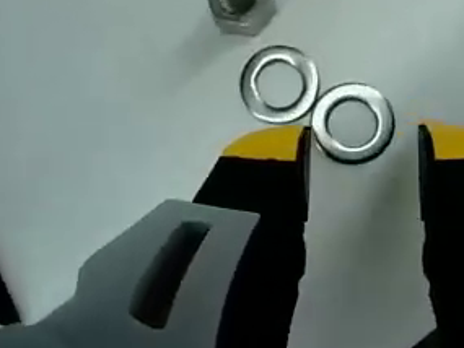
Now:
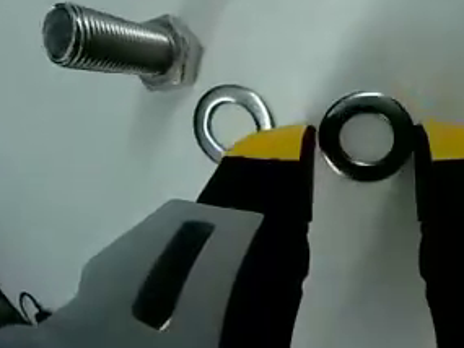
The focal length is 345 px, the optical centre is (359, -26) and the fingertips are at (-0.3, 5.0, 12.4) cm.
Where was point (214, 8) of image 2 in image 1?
out of view
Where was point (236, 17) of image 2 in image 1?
[311, 0]
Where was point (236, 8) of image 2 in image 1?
out of view
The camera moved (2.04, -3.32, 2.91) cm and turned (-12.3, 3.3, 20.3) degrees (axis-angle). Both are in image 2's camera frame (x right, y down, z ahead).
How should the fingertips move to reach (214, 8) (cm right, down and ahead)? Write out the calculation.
Match in image 1: out of view, so can't triangulate
Depth ≈ 13.9 cm
Right of the camera ≈ -6.3 cm
Down from the camera ≈ 1.5 cm
From the fingertips = (right, down, depth) - fingertips = (-6.3, 1.5, 13.9) - (-0.3, 5.0, 12.4) = (-6.0, -3.5, 1.5) cm
Would the fingertips close on that exact spot? no
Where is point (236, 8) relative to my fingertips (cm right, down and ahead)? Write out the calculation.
Match in image 1: out of view, so can't triangulate
Depth ≈ 13.8 cm
Right of the camera ≈ -5.1 cm
Down from the camera ≈ 1.5 cm
From the fingertips = (right, down, depth) - fingertips = (-5.1, 1.5, 13.8) - (-0.3, 5.0, 12.4) = (-4.8, -3.5, 1.4) cm
Would the fingertips close on that exact spot? no
